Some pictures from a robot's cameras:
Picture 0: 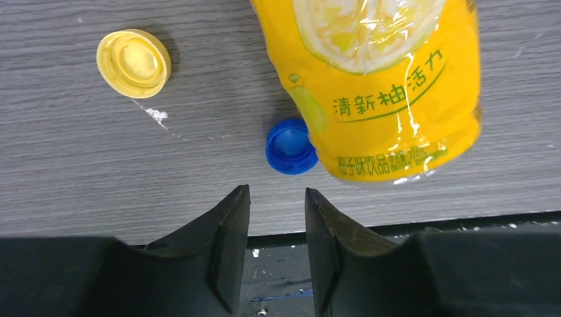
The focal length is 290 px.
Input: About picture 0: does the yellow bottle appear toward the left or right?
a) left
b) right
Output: b)
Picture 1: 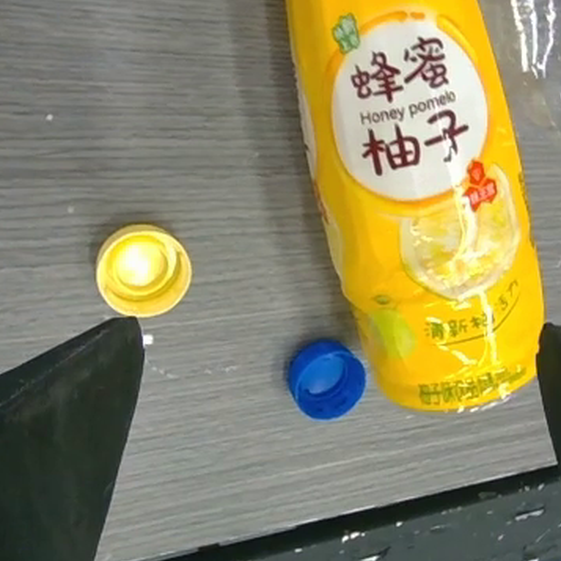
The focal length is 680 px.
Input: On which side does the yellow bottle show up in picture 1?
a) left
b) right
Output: b)
